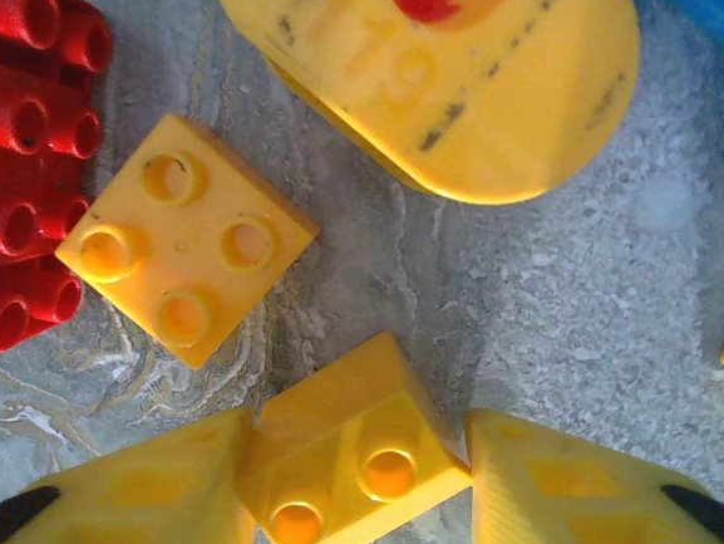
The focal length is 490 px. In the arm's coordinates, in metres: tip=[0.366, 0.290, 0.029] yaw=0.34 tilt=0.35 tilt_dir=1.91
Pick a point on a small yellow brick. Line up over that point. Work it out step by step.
Small yellow brick: at (340, 444)
Going straight down, the gripper lands at: (359, 435)
Error right in the image ~ -0.002 m
Error up in the image ~ 0.005 m
Image right, in the arm's axes = (cos(yaw), sin(yaw)) = (cos(0.34), sin(0.34)) = (0.943, 0.333)
Image up, in the arm's axes = (-sin(yaw), cos(yaw)) = (-0.333, 0.943)
Move = error right * image right + error up * image up = -0.002 * (0.943, 0.333) + 0.005 * (-0.333, 0.943) = (-0.004, 0.004) m
Goal = tip + move = (0.366, 0.290) + (-0.004, 0.004) = (0.362, 0.294) m
Distance to move = sqrt((-0.004)**2 + 0.004**2) = 0.006 m
Lined up before moving (within 0.02 m)? 0.006 < 0.02, so yes
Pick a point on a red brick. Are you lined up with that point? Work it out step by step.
Red brick: at (8, 137)
Going straight down, the gripper lands at: (359, 435)
Error right in the image ~ -0.051 m
Error up in the image ~ 0.055 m
Image right, in the arm's axes = (cos(yaw), sin(yaw)) = (cos(0.34), sin(0.34)) = (0.943, 0.333)
Image up, in the arm's axes = (-sin(yaw), cos(yaw)) = (-0.333, 0.943)
Move = error right * image right + error up * image up = -0.051 * (0.943, 0.333) + 0.055 * (-0.333, 0.943) = (-0.066, 0.035) m
Goal = tip + move = (0.366, 0.290) + (-0.066, 0.035) = (0.300, 0.325) m
Distance to move = sqrt((-0.066)**2 + 0.035**2) = 0.075 m
Lined up (within 0.02 m)? 0.075 >= 0.02, so no
